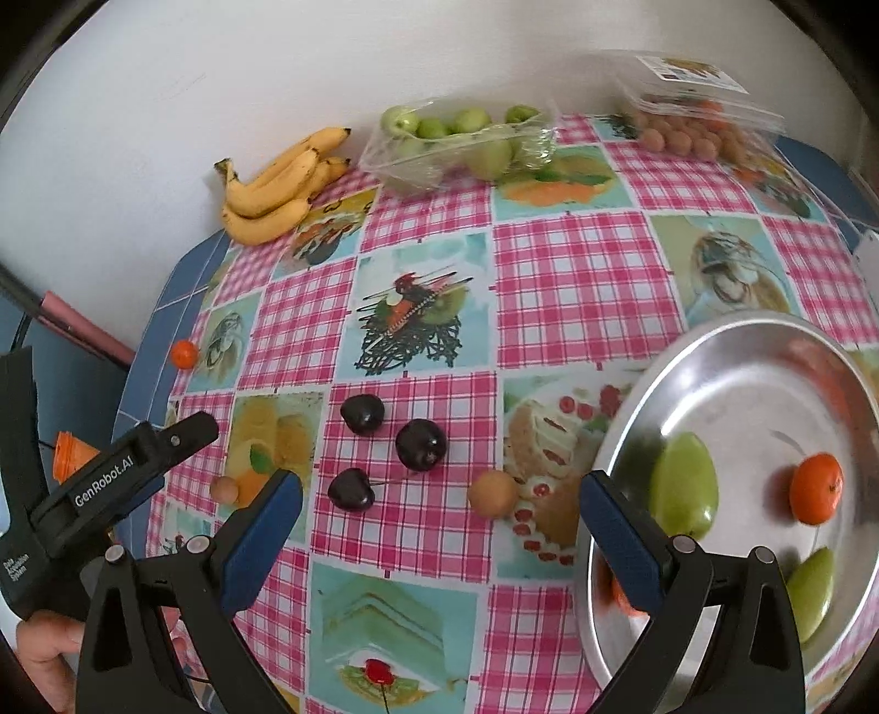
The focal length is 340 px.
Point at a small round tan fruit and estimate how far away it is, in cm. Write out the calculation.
Location: (493, 494)
Opposite edges: (467, 494), (518, 494)
Size in pixels = 518 - 467 = 51 px
True size ≈ 2.5 cm
Distance = focal length × true size / size in pixels = 340 × 2.5 / 51 = 16.7 cm
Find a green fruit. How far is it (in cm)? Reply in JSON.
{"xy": [685, 497], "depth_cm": 11.0}
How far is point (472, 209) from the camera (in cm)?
25.7
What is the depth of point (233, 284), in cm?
36.9
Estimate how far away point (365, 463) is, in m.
0.208
